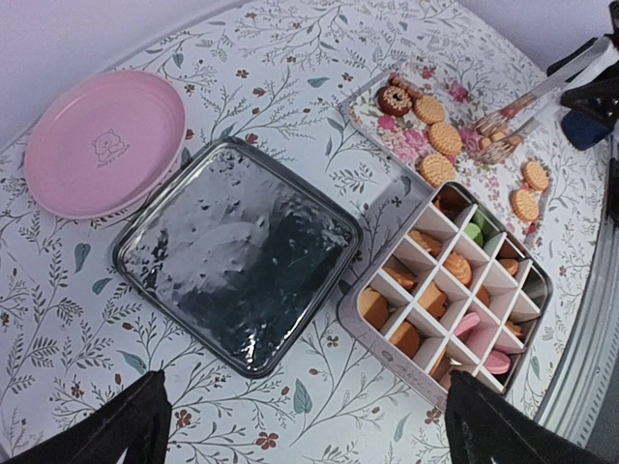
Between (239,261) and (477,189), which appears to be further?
(477,189)

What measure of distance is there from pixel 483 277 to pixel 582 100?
8.57 inches

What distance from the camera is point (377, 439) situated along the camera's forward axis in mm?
261

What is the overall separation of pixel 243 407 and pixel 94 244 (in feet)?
0.692

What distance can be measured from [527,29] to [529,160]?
1.355 ft

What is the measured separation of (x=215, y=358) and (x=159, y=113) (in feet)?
0.888

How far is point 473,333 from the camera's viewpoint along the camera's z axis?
28.6cm

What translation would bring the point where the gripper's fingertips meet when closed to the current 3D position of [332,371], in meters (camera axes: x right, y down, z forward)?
(0.023, 0.079, 0.186)

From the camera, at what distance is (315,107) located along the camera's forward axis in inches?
15.25

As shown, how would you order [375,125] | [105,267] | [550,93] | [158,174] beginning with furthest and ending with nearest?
[550,93]
[375,125]
[158,174]
[105,267]

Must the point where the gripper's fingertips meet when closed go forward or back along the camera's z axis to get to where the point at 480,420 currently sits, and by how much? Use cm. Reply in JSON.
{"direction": "back", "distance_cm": 2.5}

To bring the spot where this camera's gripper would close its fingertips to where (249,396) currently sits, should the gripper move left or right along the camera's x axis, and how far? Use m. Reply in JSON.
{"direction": "left", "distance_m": 0.051}

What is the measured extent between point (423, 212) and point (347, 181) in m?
0.094

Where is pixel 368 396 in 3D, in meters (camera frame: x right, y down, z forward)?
(0.057, 0.157, 0.276)

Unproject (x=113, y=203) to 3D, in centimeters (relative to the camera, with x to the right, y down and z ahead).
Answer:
(-19.5, -2.4, 29.4)

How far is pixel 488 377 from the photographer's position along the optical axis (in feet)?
0.817

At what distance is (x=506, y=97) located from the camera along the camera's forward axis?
0.487 meters

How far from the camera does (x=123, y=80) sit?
33.3 cm

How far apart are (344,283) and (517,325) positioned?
20.1 centimetres

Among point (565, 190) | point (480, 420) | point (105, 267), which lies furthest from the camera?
point (565, 190)

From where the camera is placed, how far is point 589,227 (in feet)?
1.364

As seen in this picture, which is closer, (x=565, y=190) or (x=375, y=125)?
(x=375, y=125)

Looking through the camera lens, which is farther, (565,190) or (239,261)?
(565,190)

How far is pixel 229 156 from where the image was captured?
338 millimetres

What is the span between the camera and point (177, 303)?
0.276 metres

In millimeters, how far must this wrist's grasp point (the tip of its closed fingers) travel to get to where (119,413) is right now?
56

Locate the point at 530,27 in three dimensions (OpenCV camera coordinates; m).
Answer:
(0.519, -0.464, 0.545)
